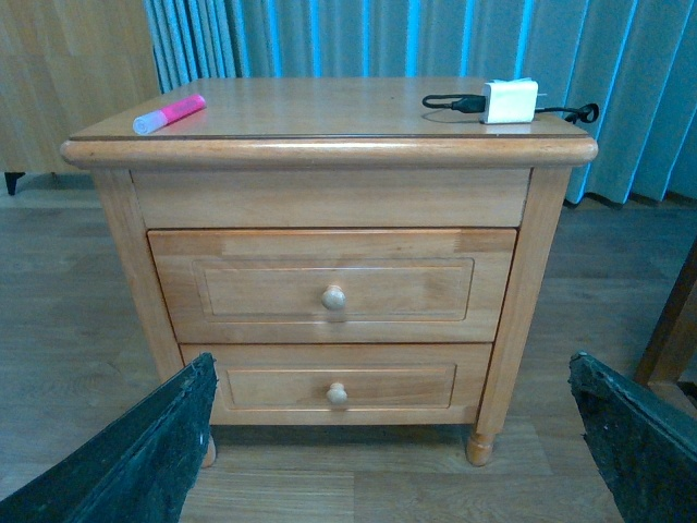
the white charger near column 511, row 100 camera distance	42cm.
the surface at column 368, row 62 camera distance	127cm.
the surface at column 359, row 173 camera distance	41cm.
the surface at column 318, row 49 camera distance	126cm.
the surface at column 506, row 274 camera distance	46cm.
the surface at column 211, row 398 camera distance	10cm.
